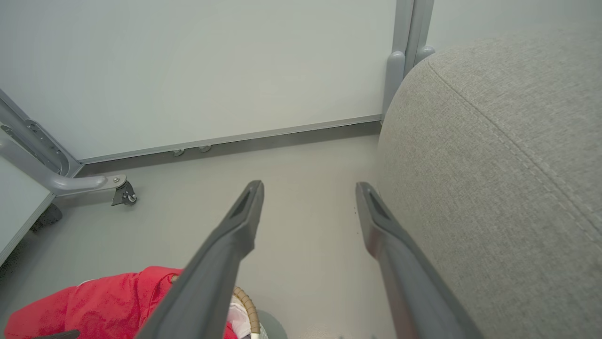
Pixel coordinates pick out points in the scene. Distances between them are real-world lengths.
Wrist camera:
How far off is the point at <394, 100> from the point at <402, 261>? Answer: About 0.307 m apart.
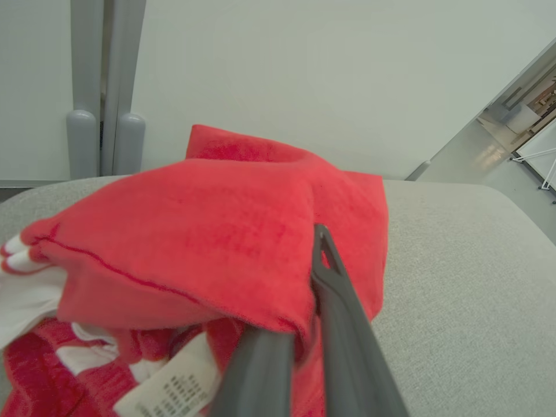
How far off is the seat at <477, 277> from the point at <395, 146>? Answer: About 0.534 m apart.
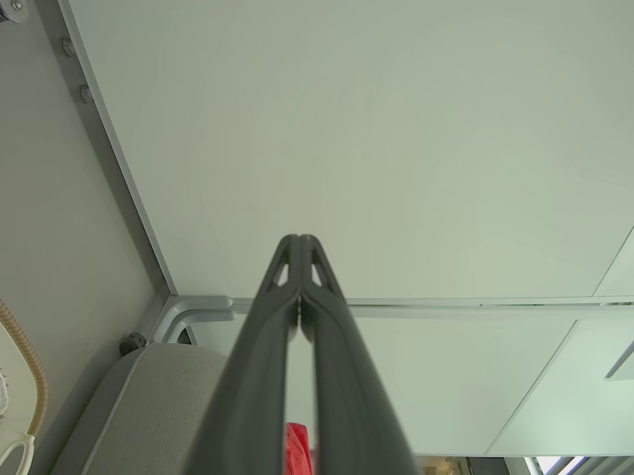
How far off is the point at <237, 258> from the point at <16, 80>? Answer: About 0.554 m apart.
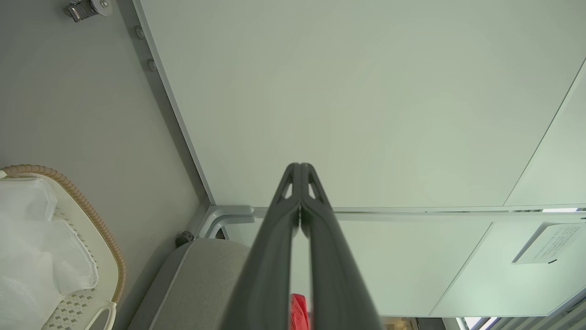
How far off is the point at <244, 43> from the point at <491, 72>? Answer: About 0.650 m apart.
